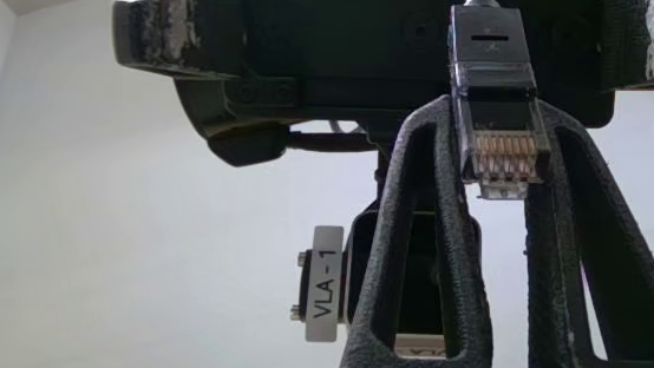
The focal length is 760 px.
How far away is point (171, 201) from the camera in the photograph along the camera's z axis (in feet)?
6.586

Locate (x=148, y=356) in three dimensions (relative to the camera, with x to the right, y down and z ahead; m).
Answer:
(-0.390, 0.380, 1.771)

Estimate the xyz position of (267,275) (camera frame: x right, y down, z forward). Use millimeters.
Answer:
(-132, 206, 1786)

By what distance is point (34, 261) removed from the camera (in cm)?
204.8

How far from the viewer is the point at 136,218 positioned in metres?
2.016

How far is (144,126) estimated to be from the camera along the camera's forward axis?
2197 mm

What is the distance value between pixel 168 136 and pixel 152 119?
93 mm

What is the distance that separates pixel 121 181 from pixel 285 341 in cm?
71.3

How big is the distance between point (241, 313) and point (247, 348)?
0.089 m

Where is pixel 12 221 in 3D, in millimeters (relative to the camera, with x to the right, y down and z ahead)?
(-829, 95, 2160)

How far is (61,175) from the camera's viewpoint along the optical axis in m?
2.193

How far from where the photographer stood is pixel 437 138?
0.397 feet

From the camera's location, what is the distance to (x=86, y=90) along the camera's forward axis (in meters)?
2.367

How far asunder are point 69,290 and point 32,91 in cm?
78.4

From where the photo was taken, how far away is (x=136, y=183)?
208.2 centimetres

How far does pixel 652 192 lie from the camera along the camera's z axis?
1620 millimetres
